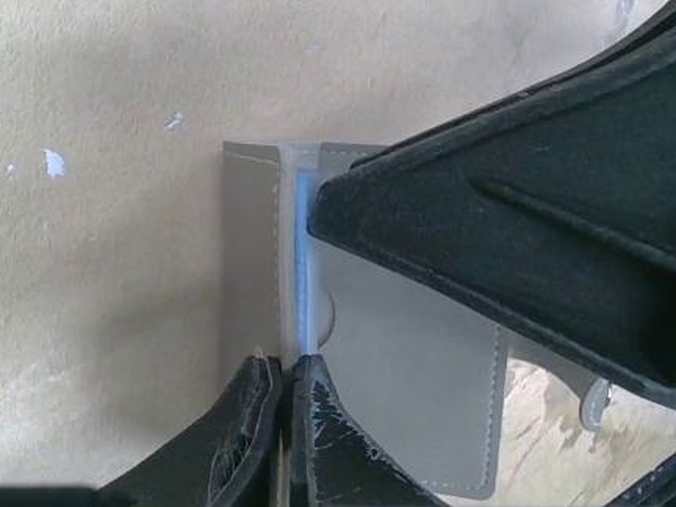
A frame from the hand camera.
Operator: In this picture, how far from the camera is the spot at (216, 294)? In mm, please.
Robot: 212
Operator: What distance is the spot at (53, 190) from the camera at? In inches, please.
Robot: 7.0
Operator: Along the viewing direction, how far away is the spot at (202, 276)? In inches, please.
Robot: 8.2
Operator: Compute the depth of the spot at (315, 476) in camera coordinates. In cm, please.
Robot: 8.1
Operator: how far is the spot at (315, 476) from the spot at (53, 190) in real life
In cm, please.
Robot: 12.9
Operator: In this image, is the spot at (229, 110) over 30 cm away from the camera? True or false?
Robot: false
